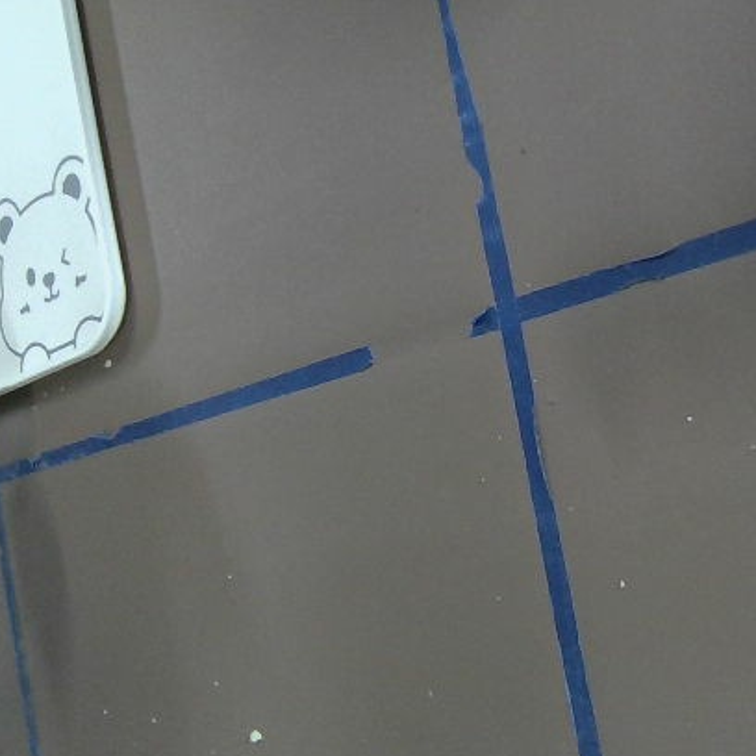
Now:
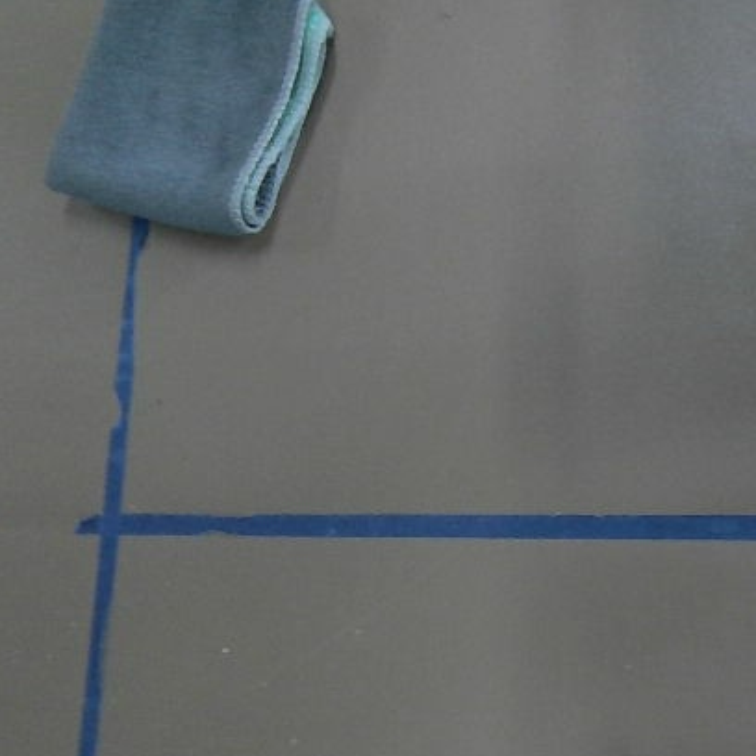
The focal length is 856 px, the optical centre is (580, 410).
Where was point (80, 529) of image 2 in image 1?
[476, 329]
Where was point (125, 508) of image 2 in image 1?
[519, 290]
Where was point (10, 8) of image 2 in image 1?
out of view
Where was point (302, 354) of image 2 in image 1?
[686, 19]
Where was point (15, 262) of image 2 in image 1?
[318, 63]
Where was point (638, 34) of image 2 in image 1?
out of view
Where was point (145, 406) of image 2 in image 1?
[507, 164]
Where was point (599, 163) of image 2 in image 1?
out of view
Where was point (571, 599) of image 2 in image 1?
out of view
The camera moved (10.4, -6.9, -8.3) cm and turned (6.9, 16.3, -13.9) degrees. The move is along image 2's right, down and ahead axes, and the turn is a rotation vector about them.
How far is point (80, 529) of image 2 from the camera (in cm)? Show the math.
Same point in image 1: (476, 329)
Lens distortion: small
With the camera's turn undone = (476, 329) rotated by (-6.9, -16.3, 13.9) degrees = (229, 375)
Shift in y = 375 - 529 = -154 px
Pixels from centre = 375 - 410 = -35 px
Depth = (focal length * move down - pixels from centre * move ahead) / shift = (856 * (-6.9) - (-35) * (-8.3)) / (-154) = (-5906.4 - 290.5) / (-154) = -6196.9 / (-154) = 40.2 cm
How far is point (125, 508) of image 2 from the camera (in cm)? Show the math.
Same point in image 1: (519, 290)
Lens distortion: small
With the camera's turn undone = (519, 290) rotated by (-6.9, -16.3, 13.9) degrees = (287, 347)
Shift in x = 287 - 125 = 162 px
Pixels from centre = 287 - 580 = -293 px
Depth = (focal length * move right - pixels from centre * move ahead) / shift = (856 * 10.4 - (-293) * (-8.3)) / 162 = (8902.4 - 2431.9) / 162 = 6470.5 / 162 = 39.9 cm
